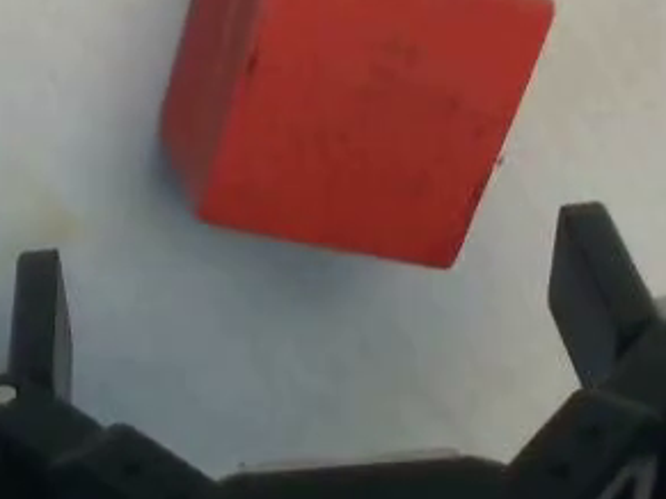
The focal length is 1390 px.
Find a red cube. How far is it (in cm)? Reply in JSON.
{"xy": [355, 58], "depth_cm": 22.5}
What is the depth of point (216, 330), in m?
0.306
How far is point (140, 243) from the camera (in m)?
0.292
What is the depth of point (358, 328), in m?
0.312
